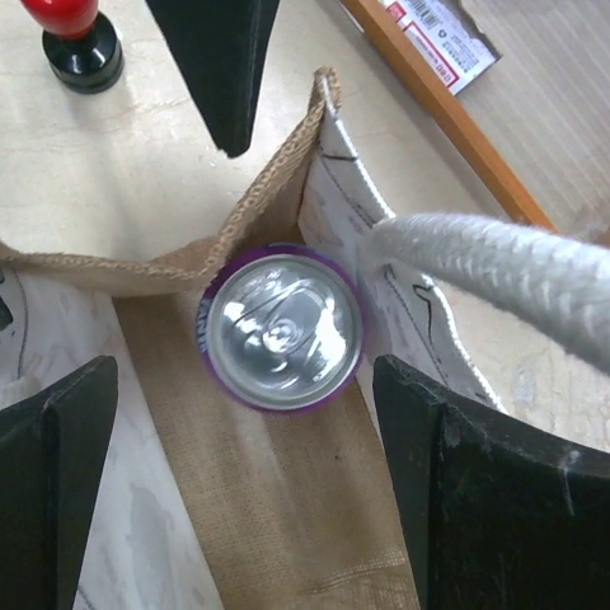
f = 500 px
For the purple can at 281,323, the width is 6.0 cm.
Measured from the camera, the closer of the purple can at 281,323 and the small red-capped bottle at 80,38 is the purple can.
From the look of it, the paper tag at 456,54 is 28.5 cm from the camera.
